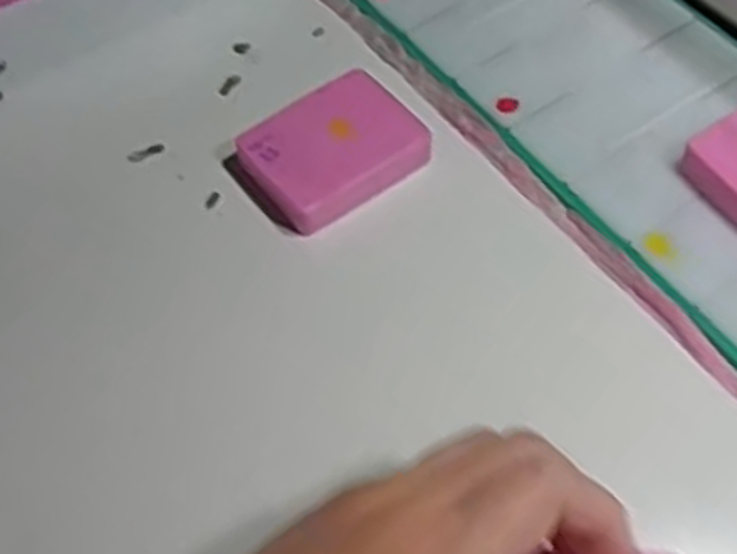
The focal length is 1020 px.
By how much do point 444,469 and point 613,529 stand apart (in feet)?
0.165

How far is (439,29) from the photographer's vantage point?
1.590 feet

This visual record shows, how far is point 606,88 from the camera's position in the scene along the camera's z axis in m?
0.454

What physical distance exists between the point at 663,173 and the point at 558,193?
0.044 m

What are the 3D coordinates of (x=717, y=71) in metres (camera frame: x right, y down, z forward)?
(0.157, -0.093, 0.460)

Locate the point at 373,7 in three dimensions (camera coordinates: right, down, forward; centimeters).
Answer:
(0.2, -13.2, 50.0)

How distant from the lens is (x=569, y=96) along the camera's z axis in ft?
1.489

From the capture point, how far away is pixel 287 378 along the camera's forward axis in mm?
600

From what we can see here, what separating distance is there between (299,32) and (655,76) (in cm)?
17.0

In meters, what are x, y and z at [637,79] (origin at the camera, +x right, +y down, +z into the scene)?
(0.120, -0.088, 0.455)

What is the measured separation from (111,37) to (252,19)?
0.069 metres

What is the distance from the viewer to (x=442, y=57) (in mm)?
475

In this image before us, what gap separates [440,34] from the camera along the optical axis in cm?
48.3

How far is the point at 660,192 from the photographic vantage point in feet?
1.374

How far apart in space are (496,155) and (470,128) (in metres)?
0.019

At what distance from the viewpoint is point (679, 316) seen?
39.4 centimetres

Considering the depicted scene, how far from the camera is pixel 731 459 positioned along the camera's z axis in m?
0.812
